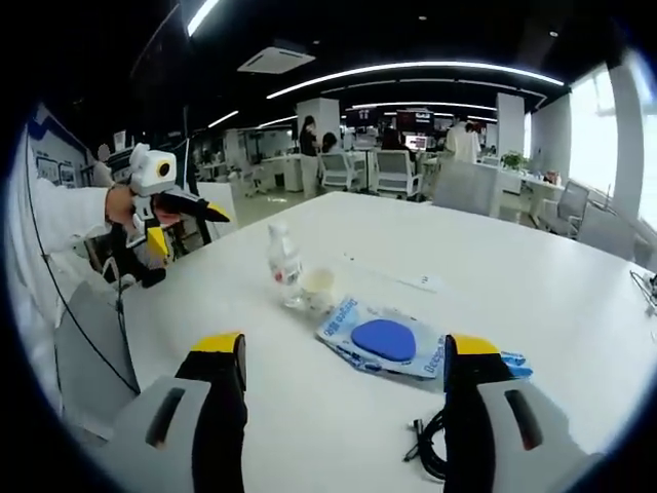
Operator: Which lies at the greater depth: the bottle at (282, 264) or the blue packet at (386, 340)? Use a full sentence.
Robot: Between the bottle at (282, 264) and the blue packet at (386, 340), the greater distance from the camera belongs to the bottle.
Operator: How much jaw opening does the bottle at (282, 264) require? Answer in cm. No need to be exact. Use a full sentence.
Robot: In reality, the bottle at (282, 264) is 6 cm wide.
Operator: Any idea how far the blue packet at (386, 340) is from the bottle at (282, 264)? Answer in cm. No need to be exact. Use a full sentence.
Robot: The distance separating the blue packet at (386, 340) and the bottle at (282, 264) is roughly 22 cm.
